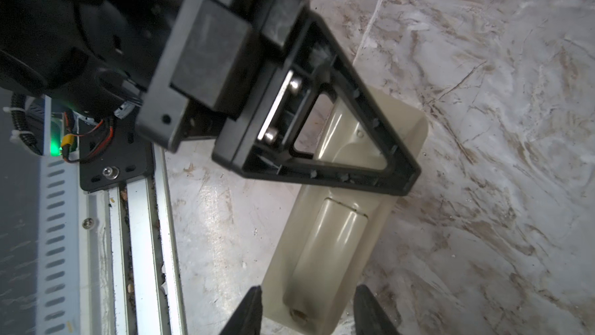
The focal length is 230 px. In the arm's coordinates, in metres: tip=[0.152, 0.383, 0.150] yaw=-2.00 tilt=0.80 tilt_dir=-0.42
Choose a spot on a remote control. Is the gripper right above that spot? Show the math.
Remote control: pixel (333, 248)
Where the gripper would land: (306, 290)
Offset right in the picture ≈ 0.013 m
Offset up in the picture ≈ 0.019 m
Picture right, in the arm's axes = (cos(yaw), sin(yaw)) = (cos(-2.00), sin(-2.00)) = (-0.416, -0.909)
Picture up, in the arm's axes = (-sin(yaw), cos(yaw)) = (0.909, -0.416)
Move = offset right × picture right + offset up × picture up = 0.013 × (-0.416, -0.909) + 0.019 × (0.909, -0.416) = (0.012, -0.020) m
Goal = tip + move = (0.152, 0.383) + (0.012, -0.020) = (0.164, 0.363) m
Distance to move = √(0.012² + (-0.020)²) = 0.023 m
Lined up (within 0.02 m)? 0.023 ≥ 0.02, so no
